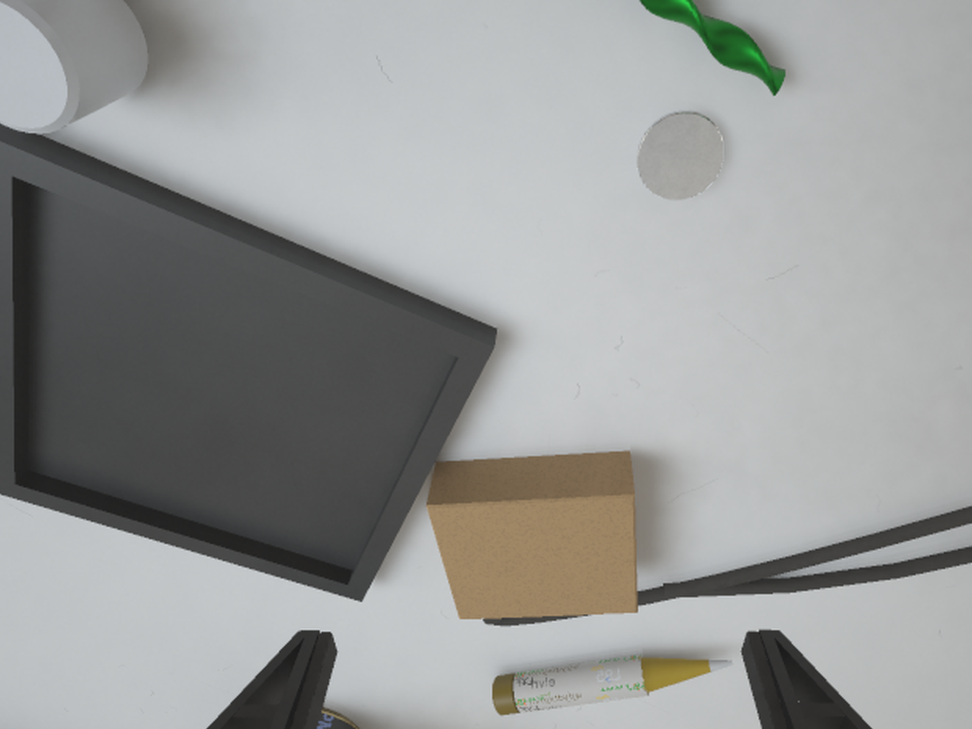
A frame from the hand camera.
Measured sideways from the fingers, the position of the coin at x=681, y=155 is 35 millimeters right.
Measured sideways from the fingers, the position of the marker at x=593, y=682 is 23 millimeters right.
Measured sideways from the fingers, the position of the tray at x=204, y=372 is 104 millimeters left.
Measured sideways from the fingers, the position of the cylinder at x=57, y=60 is 93 millimeters left.
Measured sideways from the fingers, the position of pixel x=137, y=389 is 128 millimeters left.
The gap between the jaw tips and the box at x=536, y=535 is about 112 millimeters.
